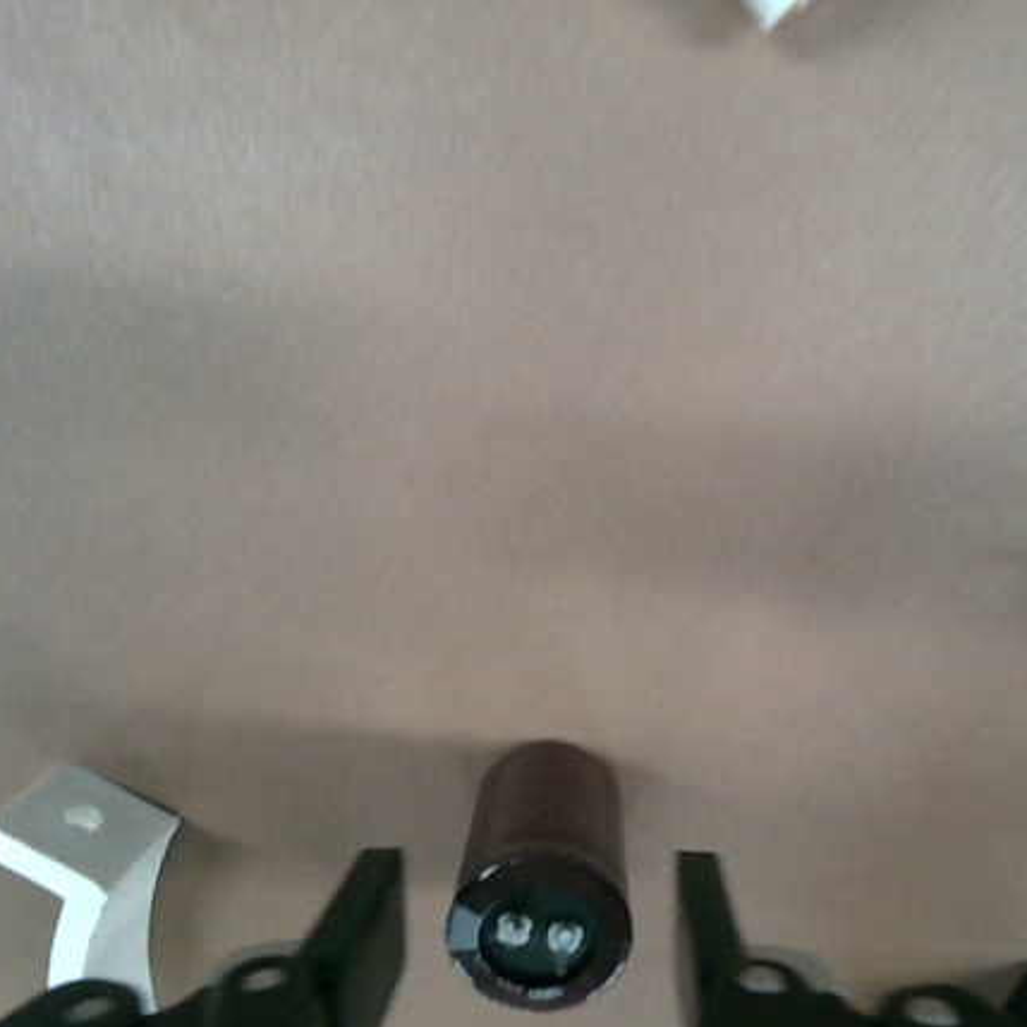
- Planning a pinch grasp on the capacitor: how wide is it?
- 1.0 inches
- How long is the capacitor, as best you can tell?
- 1.9 inches
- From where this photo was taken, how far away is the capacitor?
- 5.8 inches
